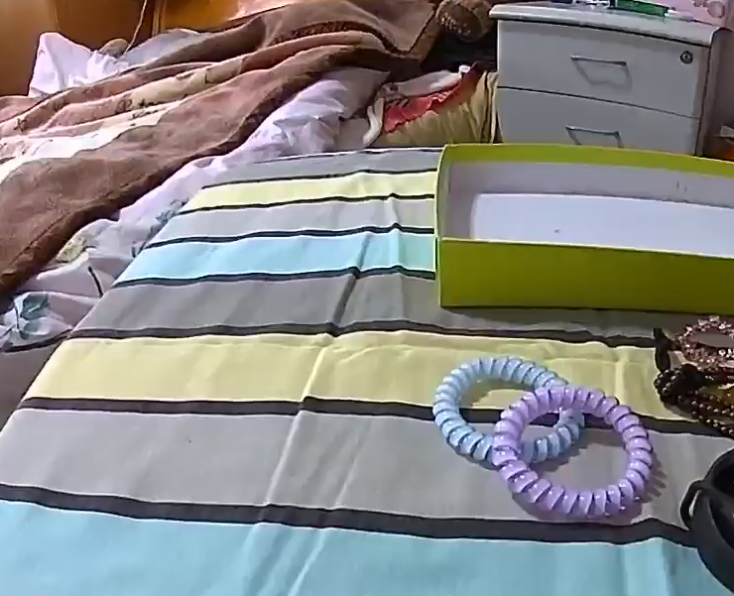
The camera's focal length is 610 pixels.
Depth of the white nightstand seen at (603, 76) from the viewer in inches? 39.2 inches
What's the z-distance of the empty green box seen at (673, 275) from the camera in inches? 9.8 inches
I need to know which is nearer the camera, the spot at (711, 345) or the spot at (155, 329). The spot at (711, 345)
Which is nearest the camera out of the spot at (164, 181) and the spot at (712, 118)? The spot at (164, 181)
